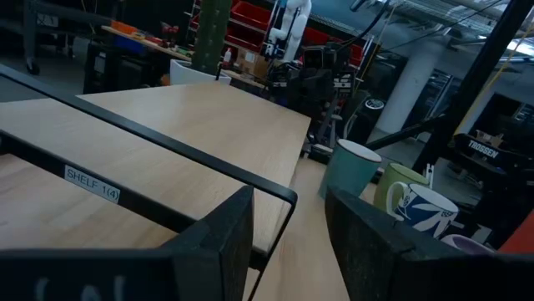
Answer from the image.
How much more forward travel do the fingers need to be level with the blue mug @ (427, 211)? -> approx. 0.274 m
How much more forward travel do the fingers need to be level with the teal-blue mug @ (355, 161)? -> approx. 0.339 m
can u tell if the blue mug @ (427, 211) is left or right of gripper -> right
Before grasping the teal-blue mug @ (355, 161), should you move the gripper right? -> yes
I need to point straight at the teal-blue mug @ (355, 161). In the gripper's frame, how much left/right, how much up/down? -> right by 0.138 m, down by 0.119 m
